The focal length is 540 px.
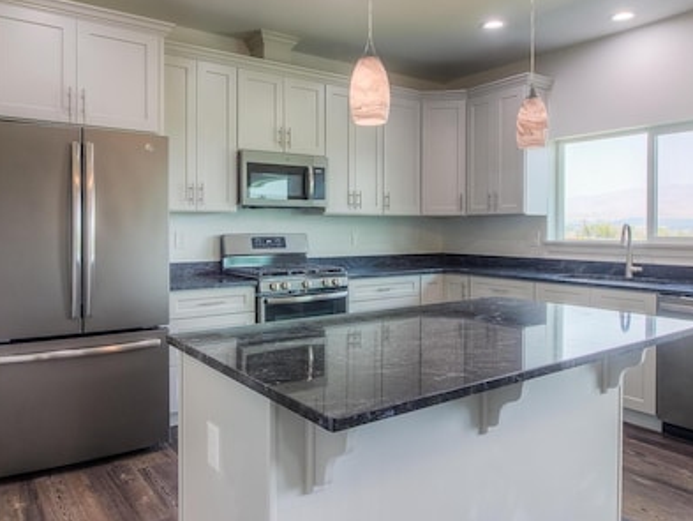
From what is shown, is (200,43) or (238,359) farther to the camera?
(200,43)

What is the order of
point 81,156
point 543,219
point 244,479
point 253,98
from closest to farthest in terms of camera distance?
1. point 244,479
2. point 81,156
3. point 253,98
4. point 543,219

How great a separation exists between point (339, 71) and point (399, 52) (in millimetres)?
570

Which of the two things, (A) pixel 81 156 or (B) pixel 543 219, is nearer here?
(A) pixel 81 156

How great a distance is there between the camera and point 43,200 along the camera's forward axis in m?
2.71

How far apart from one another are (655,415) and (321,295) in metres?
2.29

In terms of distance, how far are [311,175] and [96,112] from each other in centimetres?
173

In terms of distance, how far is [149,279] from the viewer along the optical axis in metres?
3.05

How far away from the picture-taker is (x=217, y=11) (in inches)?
145

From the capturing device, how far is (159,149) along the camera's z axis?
3.06 m

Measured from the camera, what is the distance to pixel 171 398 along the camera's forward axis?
3.45 m

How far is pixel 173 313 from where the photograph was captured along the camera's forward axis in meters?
3.37

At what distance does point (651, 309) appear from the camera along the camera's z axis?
3486 millimetres

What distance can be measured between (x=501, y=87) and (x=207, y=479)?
4088 mm

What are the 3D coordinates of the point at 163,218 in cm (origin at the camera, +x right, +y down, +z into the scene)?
(-106, -25, 307)

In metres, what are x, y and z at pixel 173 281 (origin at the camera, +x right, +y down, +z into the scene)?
(-1.19, 0.14, 3.66)

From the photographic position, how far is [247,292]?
12.0 ft

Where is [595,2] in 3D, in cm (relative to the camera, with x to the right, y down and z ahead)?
(162, -169, 361)

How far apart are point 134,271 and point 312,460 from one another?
78.0 inches

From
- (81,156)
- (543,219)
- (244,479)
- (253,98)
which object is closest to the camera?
(244,479)

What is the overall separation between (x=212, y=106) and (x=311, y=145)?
0.88 meters

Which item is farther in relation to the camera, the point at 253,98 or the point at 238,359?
the point at 253,98

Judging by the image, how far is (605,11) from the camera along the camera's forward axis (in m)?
3.76
